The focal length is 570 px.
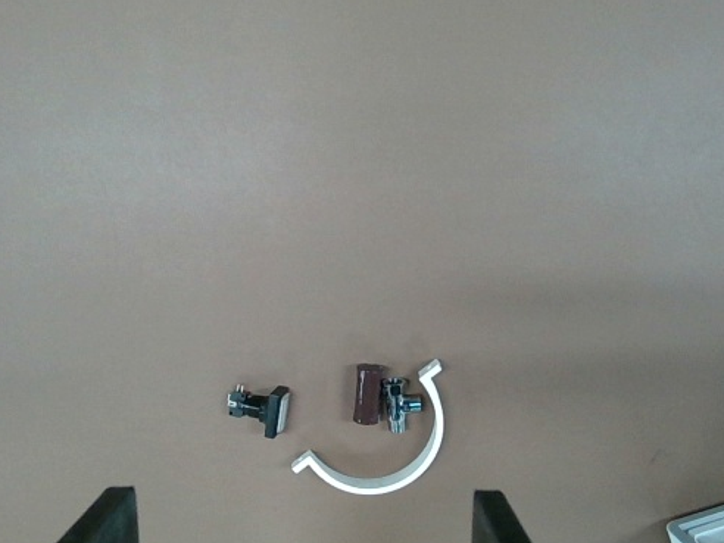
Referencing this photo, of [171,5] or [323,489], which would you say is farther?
[323,489]

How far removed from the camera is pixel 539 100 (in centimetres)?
59.3

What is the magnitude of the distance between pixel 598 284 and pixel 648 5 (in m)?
0.28

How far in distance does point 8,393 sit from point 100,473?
0.14 metres

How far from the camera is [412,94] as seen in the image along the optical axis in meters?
0.59

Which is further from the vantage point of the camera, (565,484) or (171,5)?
(565,484)

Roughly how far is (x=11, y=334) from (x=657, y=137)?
28.38 inches

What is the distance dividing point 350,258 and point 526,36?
282 mm

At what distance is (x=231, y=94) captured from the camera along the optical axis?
59.0 centimetres

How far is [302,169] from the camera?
59.8cm

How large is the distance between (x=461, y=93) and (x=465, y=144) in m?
0.05

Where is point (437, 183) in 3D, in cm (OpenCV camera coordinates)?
(7.8, -9.1, 60.0)

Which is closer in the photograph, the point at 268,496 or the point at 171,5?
the point at 171,5

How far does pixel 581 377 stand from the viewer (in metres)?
0.62

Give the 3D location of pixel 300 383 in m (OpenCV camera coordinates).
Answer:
(-0.068, 0.124, 0.621)

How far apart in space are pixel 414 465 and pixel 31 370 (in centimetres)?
44.1

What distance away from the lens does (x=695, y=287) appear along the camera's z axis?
0.61 m

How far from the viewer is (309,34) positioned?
58.5cm

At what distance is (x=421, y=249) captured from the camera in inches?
23.91

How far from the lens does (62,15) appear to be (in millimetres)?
580

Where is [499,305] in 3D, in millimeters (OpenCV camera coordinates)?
(146, 37, 614)
